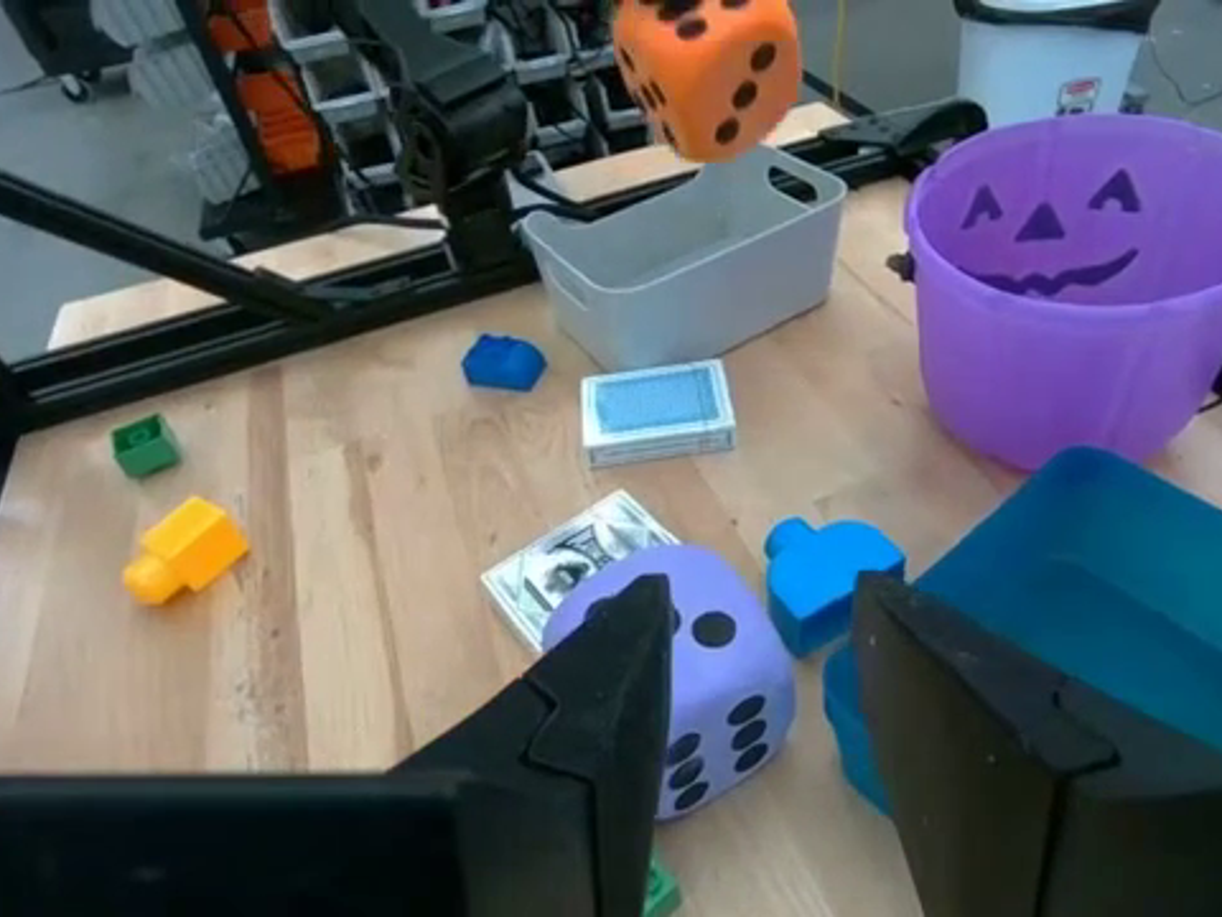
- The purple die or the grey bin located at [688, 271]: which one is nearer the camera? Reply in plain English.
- That's the purple die.
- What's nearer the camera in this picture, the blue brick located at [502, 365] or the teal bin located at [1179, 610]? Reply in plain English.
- The closer one is the teal bin.
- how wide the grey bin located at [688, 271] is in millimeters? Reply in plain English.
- I'd put it at 203 millimetres.
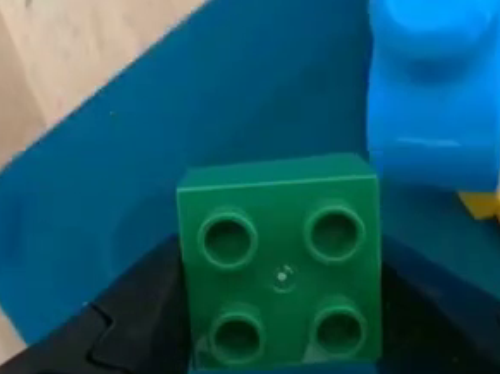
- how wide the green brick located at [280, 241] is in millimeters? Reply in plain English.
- I'd put it at 32 millimetres.
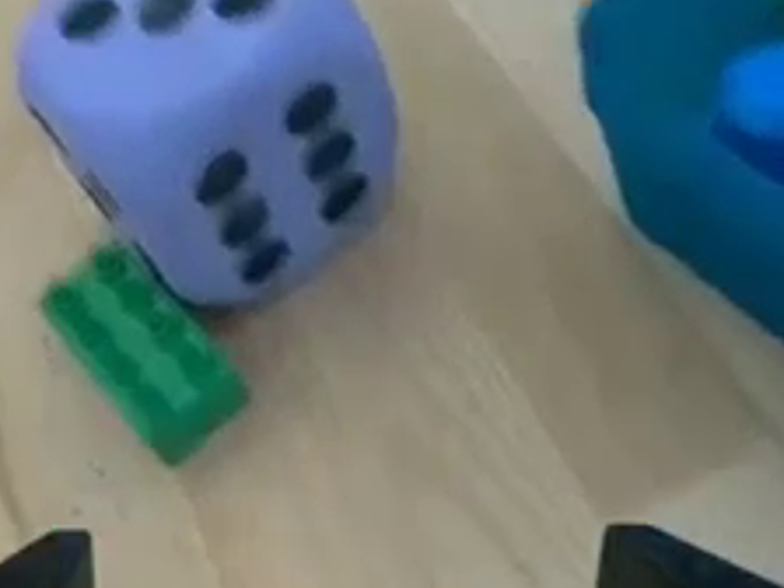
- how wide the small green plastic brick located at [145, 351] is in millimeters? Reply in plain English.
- I'd put it at 32 millimetres.
